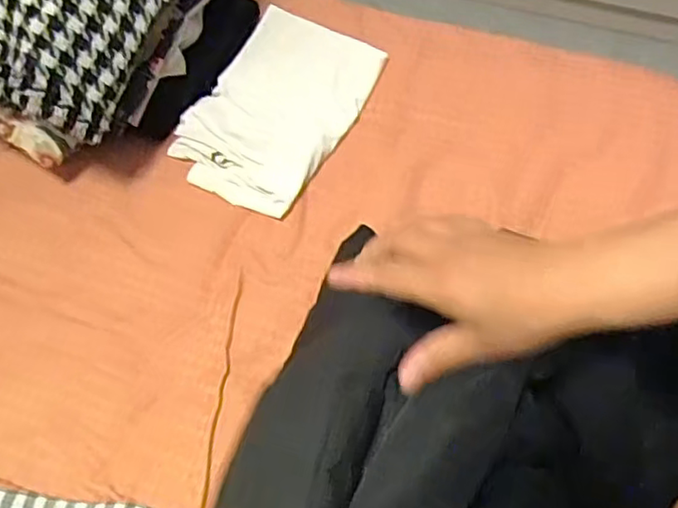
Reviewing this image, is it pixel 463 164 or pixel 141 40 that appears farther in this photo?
pixel 463 164

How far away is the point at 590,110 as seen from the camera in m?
0.769

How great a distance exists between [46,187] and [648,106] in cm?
72.3

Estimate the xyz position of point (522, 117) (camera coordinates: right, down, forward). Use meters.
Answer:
(0.221, -0.165, 0.767)

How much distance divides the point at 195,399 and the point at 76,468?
12.1 centimetres

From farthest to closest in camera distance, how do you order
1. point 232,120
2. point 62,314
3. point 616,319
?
point 232,120, point 62,314, point 616,319

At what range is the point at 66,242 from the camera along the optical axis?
0.719m

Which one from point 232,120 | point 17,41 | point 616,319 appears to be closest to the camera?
point 616,319

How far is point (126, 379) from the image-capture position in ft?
2.115

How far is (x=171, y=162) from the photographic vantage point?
29.78 inches

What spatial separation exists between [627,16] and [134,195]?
1.317 meters

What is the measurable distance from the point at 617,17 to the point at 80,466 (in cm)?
152.3

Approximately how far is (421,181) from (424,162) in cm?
2.8

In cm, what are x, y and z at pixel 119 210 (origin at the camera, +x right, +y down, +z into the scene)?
(-25.2, -5.1, 73.6)

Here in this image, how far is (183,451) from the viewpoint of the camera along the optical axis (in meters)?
0.600

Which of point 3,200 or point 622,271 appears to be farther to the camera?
point 3,200

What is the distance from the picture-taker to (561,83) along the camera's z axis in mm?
782

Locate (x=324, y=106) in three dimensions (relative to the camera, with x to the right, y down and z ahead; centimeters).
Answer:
(-1.7, -17.9, 77.2)

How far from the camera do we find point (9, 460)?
0.597 metres

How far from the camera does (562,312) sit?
339 millimetres

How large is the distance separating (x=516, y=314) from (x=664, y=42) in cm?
151.8

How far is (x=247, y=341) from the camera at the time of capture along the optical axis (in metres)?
0.656

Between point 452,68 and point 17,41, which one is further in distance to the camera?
point 452,68
